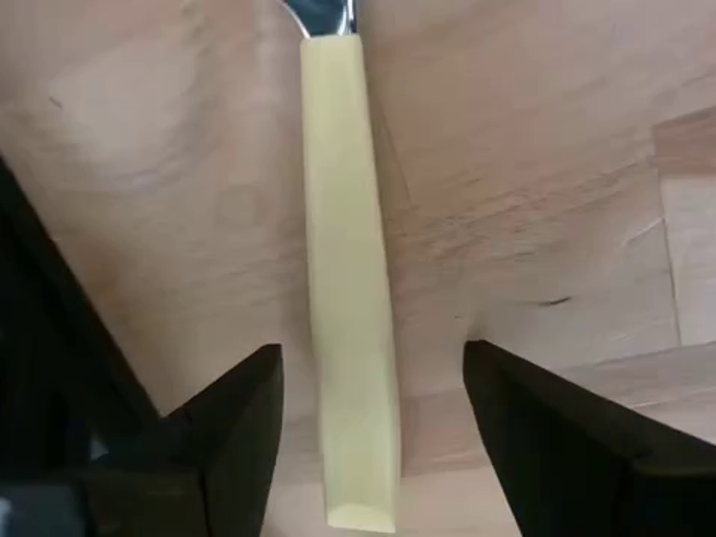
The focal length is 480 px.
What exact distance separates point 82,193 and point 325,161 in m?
0.059

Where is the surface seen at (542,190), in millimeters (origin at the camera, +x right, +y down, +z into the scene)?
(37, -16, 100)

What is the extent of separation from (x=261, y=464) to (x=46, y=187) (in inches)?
3.14

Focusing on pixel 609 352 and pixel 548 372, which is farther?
pixel 609 352

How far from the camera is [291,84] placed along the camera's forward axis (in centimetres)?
9.2

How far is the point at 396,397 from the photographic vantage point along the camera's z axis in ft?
0.360

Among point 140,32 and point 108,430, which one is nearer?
point 140,32

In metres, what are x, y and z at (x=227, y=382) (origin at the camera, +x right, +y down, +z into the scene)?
(-0.023, 0.020, 0.083)

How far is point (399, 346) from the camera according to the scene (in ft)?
0.398

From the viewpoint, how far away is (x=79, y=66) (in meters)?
0.093

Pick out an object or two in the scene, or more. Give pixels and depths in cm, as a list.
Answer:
- cream-handled utensil (346,269): 9.8 cm

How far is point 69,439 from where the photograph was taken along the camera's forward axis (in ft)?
0.392

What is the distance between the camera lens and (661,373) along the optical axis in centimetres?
12.0

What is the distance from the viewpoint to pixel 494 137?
0.095 m

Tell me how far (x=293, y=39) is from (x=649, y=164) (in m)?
0.072

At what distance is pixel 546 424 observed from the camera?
76 millimetres

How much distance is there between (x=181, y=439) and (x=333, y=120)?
0.059 metres
